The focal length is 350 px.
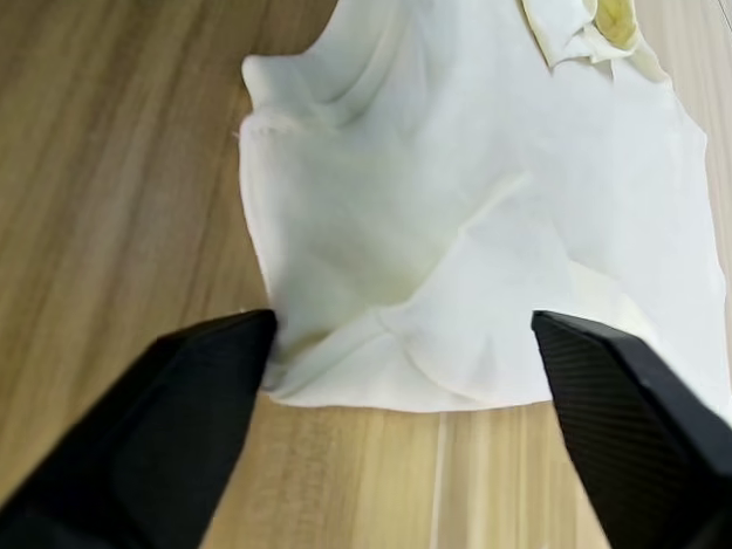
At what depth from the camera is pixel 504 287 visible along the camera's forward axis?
0.16 meters

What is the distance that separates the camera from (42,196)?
3.67 inches

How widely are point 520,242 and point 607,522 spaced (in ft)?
0.42

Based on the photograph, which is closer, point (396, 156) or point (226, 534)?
point (226, 534)

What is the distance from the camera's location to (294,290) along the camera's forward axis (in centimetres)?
10.6

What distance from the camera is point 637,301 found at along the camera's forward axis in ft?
0.71

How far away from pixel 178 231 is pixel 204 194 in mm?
14

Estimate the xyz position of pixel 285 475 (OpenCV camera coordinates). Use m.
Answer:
(-0.025, 0.062, 0.106)

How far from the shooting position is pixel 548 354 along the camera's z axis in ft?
0.29

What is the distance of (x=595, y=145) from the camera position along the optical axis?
0.24m

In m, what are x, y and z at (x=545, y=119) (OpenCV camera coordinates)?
(0.106, -0.091, 0.215)

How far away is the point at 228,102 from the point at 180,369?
0.09m

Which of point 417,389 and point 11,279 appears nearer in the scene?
point 11,279

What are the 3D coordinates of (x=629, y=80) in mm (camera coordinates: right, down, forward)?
(200, -147, 273)

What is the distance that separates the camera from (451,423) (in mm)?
144

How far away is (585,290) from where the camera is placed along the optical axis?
0.18m

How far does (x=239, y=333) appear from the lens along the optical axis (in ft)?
0.27

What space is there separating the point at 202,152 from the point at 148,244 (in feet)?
0.11

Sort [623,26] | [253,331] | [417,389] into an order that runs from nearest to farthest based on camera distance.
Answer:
[253,331], [417,389], [623,26]

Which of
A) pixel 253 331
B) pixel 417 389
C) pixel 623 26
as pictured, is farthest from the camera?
pixel 623 26

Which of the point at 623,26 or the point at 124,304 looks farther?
the point at 623,26

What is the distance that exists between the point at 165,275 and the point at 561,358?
0.11 meters

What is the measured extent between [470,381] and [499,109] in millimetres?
141
